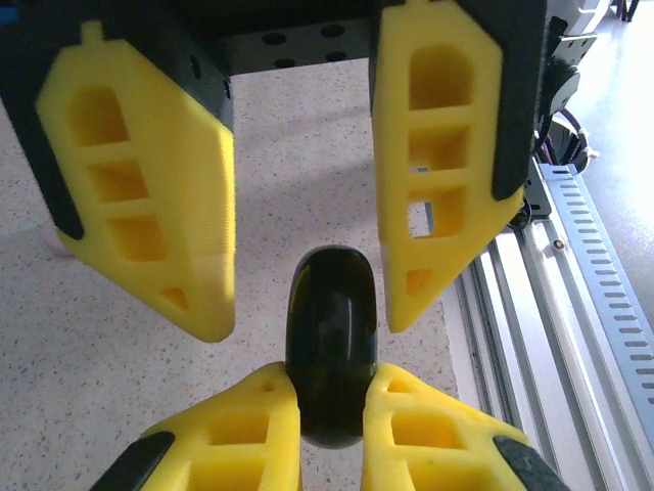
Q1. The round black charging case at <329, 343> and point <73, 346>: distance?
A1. 0.329 m

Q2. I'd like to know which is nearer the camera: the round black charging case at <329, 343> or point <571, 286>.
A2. The round black charging case at <329, 343>

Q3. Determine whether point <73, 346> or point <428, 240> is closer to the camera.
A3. Point <428, 240>

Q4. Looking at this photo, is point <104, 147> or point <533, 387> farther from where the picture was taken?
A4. Point <533, 387>

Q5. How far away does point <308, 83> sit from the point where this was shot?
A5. 0.494 m

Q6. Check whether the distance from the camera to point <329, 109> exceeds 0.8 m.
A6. Nope

